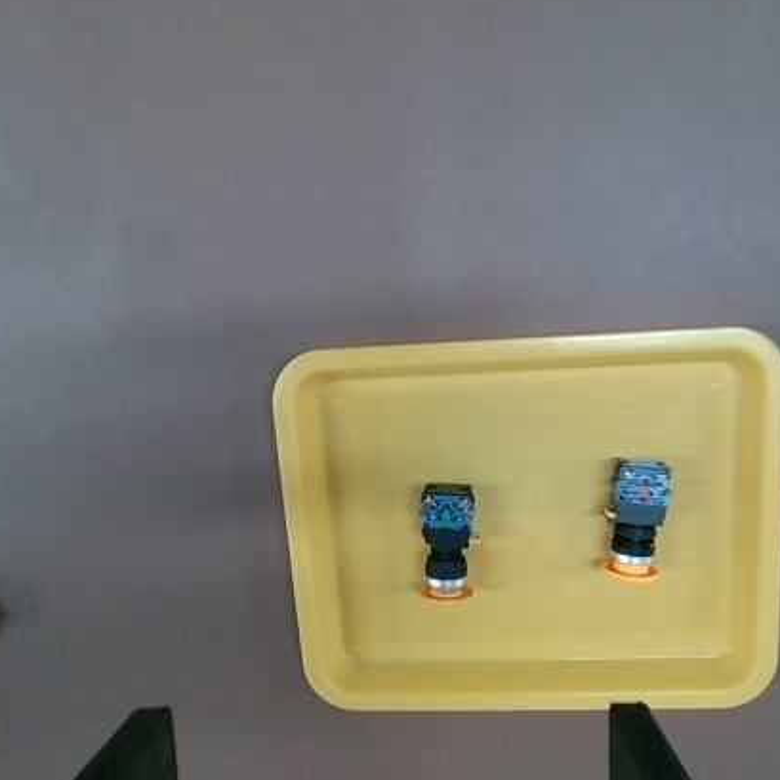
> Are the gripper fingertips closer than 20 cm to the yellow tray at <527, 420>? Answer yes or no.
no
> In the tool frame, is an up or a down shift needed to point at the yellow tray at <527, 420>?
up
